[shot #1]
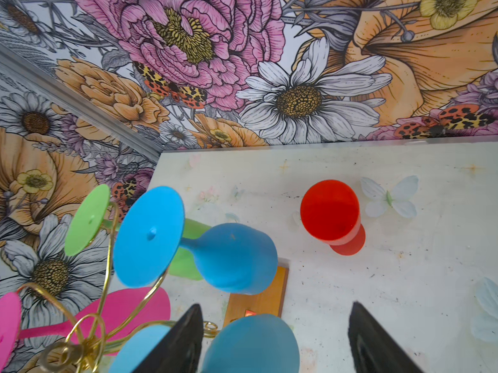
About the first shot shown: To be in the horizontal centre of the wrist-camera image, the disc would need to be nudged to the right.
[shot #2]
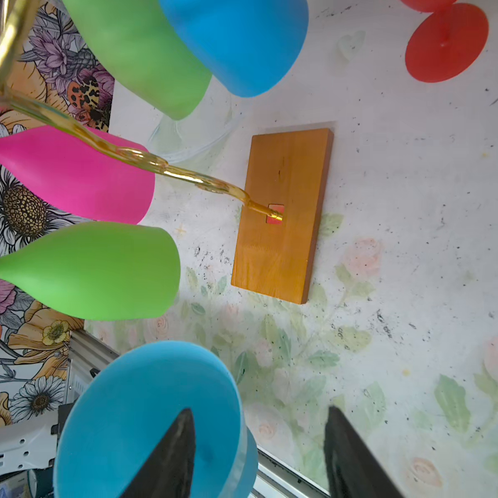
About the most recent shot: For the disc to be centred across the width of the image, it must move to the left.
